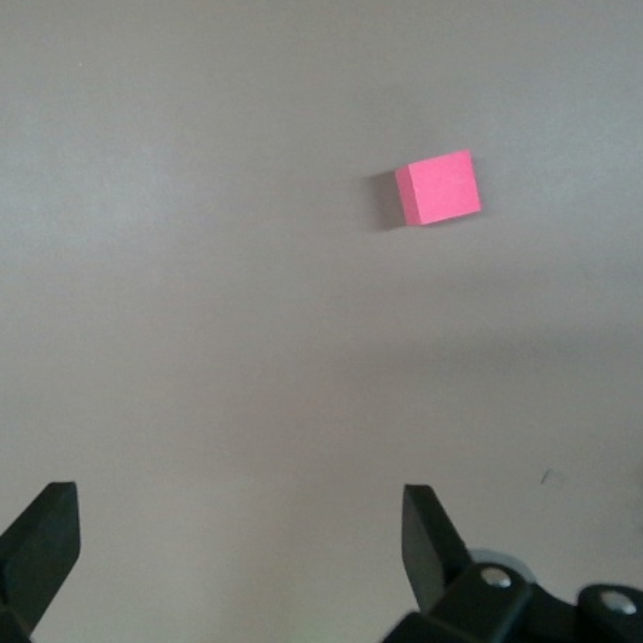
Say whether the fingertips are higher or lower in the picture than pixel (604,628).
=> higher
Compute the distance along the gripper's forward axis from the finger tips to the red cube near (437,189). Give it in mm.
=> 370
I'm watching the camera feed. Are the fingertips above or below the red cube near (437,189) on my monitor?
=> below
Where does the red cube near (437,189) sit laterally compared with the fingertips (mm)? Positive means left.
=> -163
